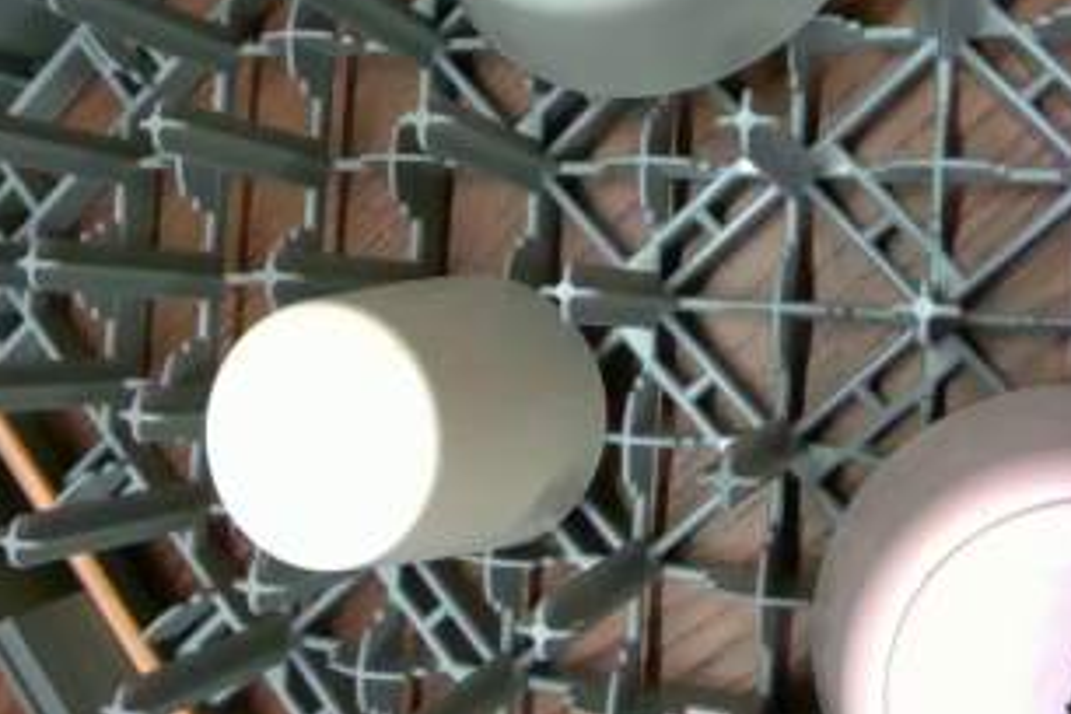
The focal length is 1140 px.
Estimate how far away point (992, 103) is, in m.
0.29
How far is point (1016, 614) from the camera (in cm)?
20.6
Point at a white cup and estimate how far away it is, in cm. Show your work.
Pixel: (407, 397)
Endpoints: (387, 289), (425, 559)
Span in the image = √((425 − 387)² + (559 − 289)²) = 273 px
Real span ≈ 5.9 cm
Distance = focal length × real span ÷ span in the image = 1140 × 5.9 ÷ 273 = 24.6 cm
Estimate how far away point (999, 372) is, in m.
0.29
